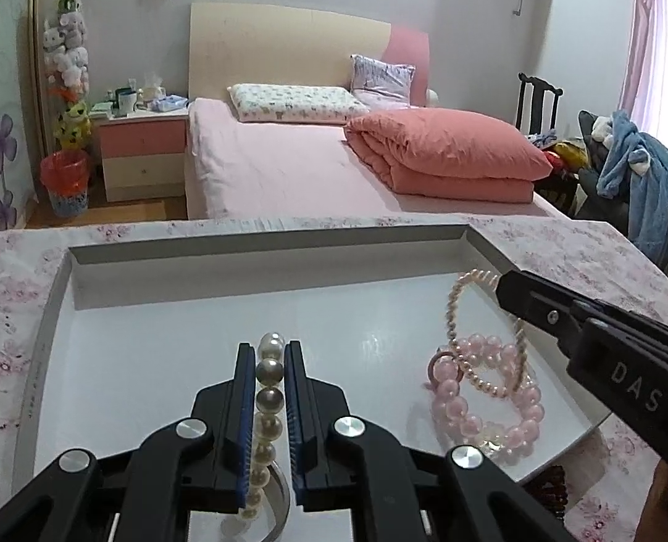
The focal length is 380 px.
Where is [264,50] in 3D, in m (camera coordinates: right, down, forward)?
(-0.340, -1.211, 1.820)

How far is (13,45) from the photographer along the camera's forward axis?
3.503 ft

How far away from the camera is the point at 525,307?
0.153 m

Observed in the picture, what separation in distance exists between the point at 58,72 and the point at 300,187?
1.444 metres

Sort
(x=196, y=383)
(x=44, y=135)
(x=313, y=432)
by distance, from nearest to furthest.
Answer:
(x=313, y=432) < (x=196, y=383) < (x=44, y=135)

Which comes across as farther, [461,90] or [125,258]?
[461,90]

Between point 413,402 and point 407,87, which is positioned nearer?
point 413,402

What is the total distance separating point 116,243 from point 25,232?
0.144 m

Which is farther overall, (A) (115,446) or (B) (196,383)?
(B) (196,383)

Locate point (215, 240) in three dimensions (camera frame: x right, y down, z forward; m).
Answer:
(-0.080, -0.021, 0.250)

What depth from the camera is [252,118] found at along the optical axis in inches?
63.56

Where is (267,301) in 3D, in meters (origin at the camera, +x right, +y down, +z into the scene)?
(-0.045, 0.020, 0.254)

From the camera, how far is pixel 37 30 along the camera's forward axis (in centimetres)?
121.0

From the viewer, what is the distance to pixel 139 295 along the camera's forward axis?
0.746 feet

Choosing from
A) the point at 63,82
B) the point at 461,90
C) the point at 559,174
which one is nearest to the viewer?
the point at 63,82

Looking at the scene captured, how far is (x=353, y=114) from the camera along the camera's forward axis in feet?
5.876

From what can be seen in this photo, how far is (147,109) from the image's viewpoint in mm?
1603

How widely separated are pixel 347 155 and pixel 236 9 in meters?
1.098

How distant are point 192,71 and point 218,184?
3.593 ft

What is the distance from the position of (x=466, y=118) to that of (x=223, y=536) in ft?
4.898

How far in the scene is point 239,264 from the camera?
0.850 feet

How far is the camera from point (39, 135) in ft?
5.095

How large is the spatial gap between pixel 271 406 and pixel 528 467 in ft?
0.536
